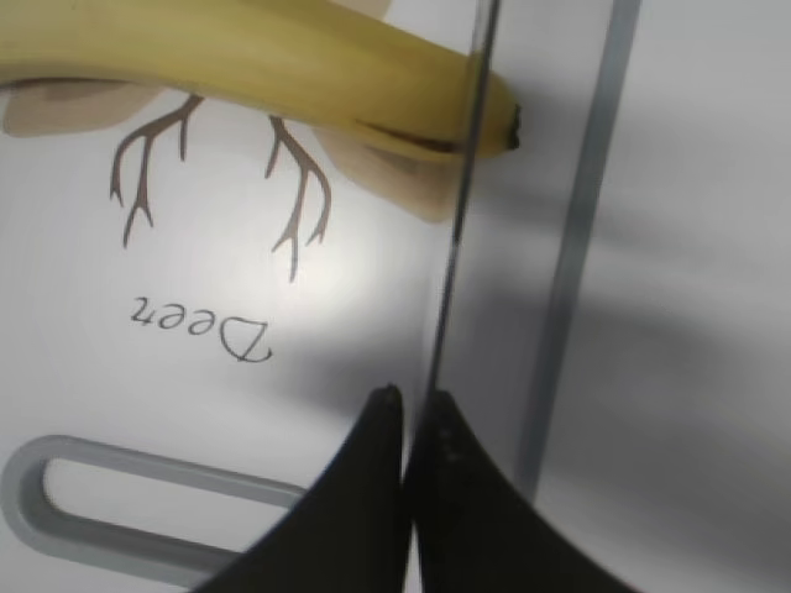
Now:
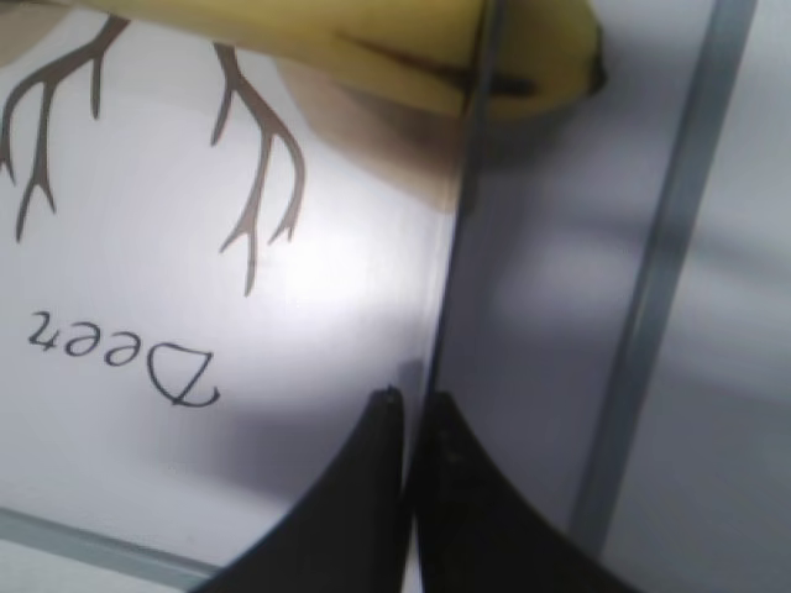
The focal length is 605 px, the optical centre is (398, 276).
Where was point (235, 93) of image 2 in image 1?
[281, 142]
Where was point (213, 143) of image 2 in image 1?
[266, 177]
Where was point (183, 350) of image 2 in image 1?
[246, 322]
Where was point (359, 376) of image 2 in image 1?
[370, 335]
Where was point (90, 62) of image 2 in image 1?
[179, 122]
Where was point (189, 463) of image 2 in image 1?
[250, 403]
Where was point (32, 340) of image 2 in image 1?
[134, 318]
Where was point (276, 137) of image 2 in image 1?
[310, 173]
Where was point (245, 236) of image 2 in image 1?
[289, 240]
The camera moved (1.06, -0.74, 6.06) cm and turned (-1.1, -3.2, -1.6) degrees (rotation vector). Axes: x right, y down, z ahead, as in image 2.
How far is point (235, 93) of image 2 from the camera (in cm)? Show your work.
In image 1: (281, 142)
Lens distortion: small
With the camera's turn undone = (281, 142) rotated by (1.1, 3.2, 1.6) degrees = (319, 128)
Shift in x = 319 - 235 = 84 px
Pixels from centre = 319 - 398 = -79 px
Depth = (focal length * move right - pixels from centre * move ahead) / shift = (605 * 1.06 - (-79) * 6.06) / 84 = (641.3 - (-478.74)) / 84 = 1120.04 / 84 = 13.3 cm
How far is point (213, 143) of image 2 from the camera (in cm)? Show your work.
In image 1: (266, 177)
Lens distortion: small
With the camera's turn undone = (266, 177) rotated by (1.1, 3.2, 1.6) degrees = (304, 163)
Shift in x = 304 - 213 = 91 px
Pixels from centre = 304 - 398 = -94 px
Depth = (focal length * move right - pixels from centre * move ahead) / shift = (605 * 1.06 - (-94) * 6.06) / 91 = (641.3 - (-569.64)) / 91 = 1210.94 / 91 = 13.3 cm
